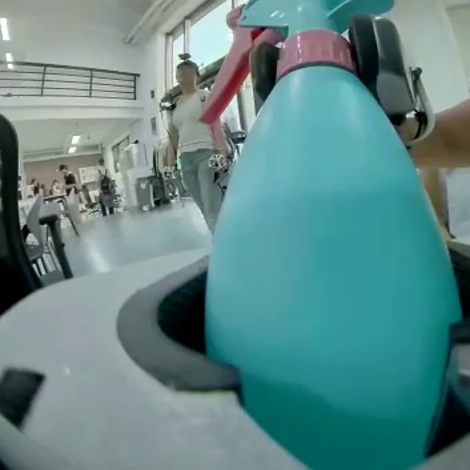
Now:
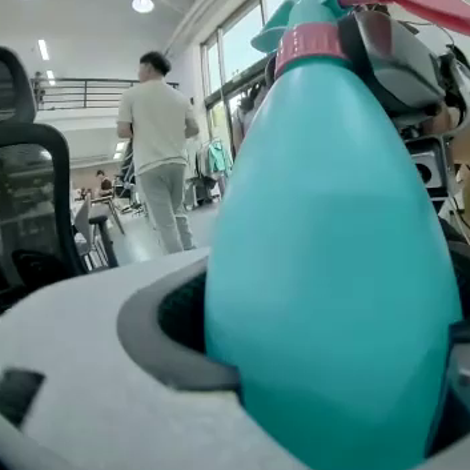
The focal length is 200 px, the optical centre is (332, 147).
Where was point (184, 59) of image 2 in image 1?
[147, 48]
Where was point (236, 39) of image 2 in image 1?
[204, 31]
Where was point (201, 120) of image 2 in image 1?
[161, 114]
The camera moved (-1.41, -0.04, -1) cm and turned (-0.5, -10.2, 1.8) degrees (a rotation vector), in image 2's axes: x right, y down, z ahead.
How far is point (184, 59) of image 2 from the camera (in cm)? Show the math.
Same point in image 1: (147, 48)
Lens distortion: too large to triangulate
Depth by eye ≈ 455.4 cm
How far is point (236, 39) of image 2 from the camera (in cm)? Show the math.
Same point in image 1: (204, 31)
Lens distortion: too large to triangulate
Depth by eye ≈ 397.1 cm
